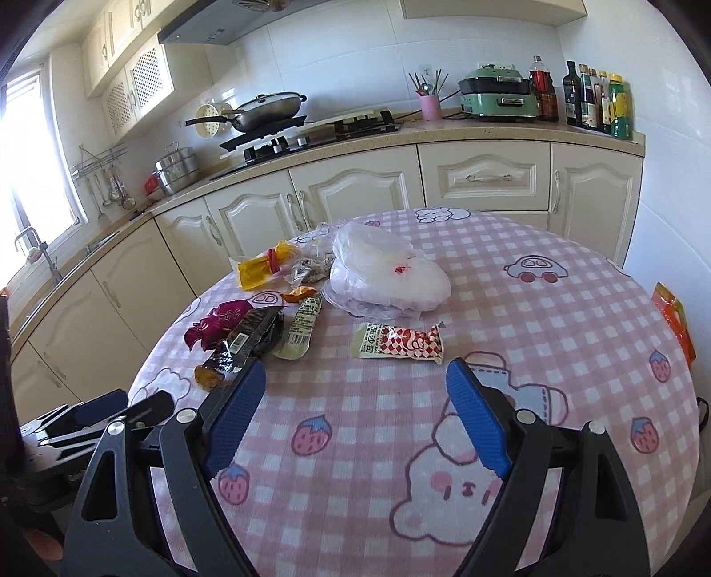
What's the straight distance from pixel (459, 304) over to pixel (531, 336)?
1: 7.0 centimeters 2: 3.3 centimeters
1
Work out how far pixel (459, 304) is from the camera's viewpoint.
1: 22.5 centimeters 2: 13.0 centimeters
1
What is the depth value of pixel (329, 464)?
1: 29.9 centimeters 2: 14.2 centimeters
2
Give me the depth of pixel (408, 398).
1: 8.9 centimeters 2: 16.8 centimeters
2
